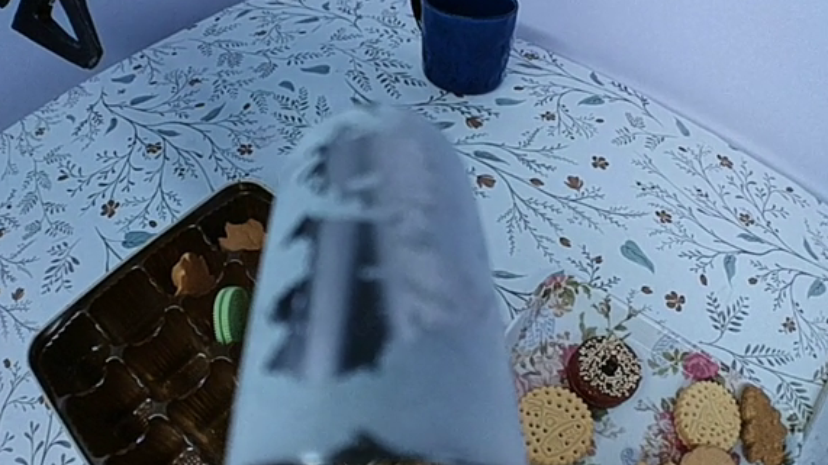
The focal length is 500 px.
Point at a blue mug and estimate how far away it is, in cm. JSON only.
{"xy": [467, 19], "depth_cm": 39.4}
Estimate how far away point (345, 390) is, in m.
0.061
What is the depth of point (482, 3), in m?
0.457
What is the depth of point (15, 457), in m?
0.221
